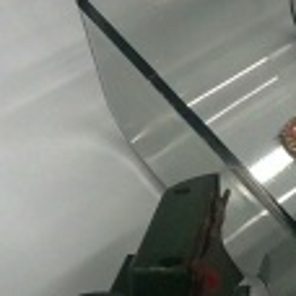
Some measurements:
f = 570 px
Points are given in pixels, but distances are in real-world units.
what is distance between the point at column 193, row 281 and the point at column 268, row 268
4.4 centimeters
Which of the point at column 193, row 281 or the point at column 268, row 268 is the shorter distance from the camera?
the point at column 193, row 281
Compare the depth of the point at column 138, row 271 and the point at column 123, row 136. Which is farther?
the point at column 123, row 136
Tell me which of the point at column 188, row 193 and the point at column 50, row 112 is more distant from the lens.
the point at column 50, row 112
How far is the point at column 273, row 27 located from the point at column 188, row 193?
9.5 centimeters
